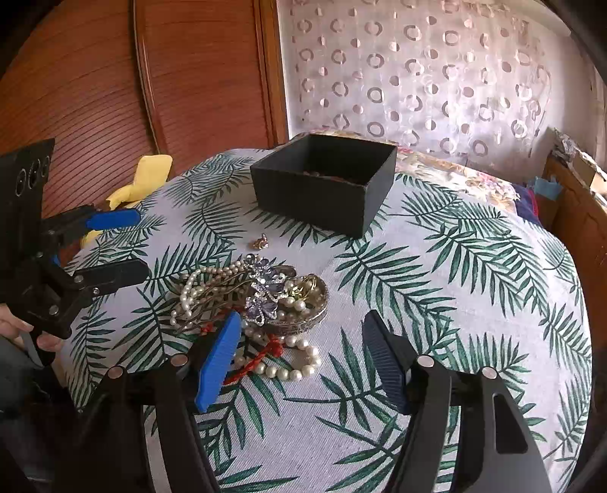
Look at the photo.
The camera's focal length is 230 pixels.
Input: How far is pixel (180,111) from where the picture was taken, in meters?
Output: Around 0.742 meters
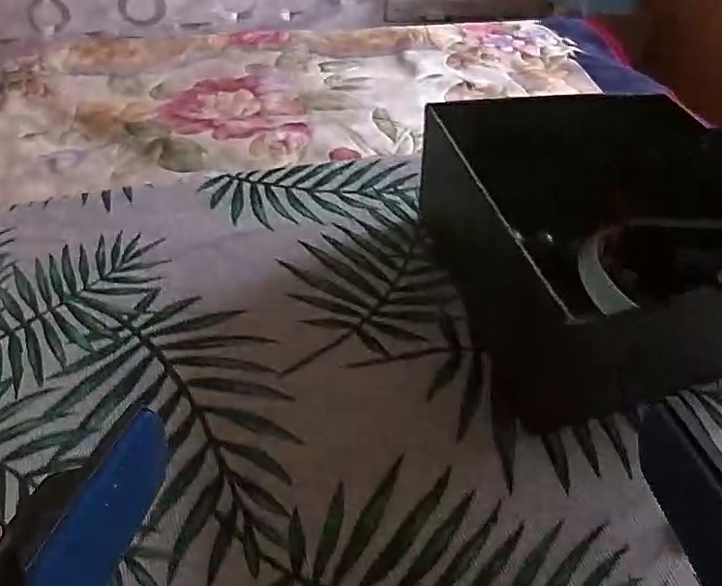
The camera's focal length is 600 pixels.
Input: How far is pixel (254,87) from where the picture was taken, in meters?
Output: Around 1.060 meters
